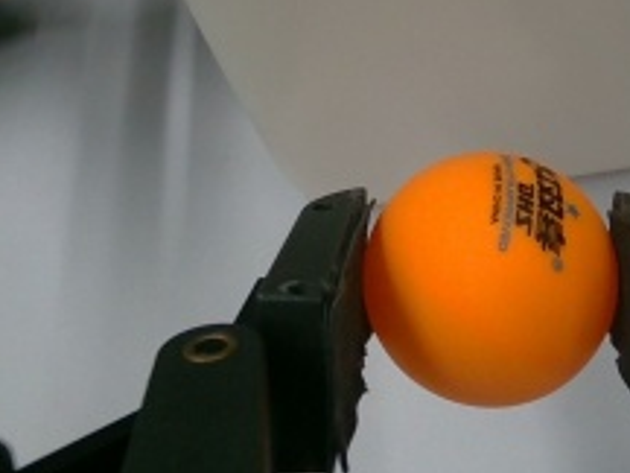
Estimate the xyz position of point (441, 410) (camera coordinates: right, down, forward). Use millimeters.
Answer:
(47, 64, 234)

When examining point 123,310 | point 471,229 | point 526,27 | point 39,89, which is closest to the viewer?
point 471,229

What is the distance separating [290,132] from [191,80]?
0.122 meters

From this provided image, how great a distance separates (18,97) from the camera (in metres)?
0.329

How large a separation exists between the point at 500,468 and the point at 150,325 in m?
0.145

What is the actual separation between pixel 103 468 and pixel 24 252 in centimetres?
24.7

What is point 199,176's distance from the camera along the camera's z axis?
0.961 ft

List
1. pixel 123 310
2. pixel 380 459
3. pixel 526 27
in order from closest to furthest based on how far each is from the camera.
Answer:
pixel 526 27 < pixel 380 459 < pixel 123 310

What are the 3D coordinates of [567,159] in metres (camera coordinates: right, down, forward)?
(0.099, -0.030, 0.235)

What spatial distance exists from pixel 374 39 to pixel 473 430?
145 mm

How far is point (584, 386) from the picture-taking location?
22.7cm

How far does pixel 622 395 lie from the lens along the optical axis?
0.223 m

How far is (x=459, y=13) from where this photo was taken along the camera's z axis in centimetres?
15.3

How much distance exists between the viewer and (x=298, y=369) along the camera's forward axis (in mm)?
72

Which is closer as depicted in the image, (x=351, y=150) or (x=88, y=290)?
(x=351, y=150)

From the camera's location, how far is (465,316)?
0.070m

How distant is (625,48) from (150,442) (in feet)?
0.555

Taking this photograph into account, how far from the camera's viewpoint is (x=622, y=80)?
18.5cm

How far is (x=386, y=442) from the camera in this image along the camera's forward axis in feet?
0.767

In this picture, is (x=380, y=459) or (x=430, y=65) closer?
(x=430, y=65)

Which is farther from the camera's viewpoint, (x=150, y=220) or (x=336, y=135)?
(x=150, y=220)

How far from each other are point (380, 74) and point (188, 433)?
0.138 meters

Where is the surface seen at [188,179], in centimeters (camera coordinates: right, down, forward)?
(-5.4, -2.6, 29.3)
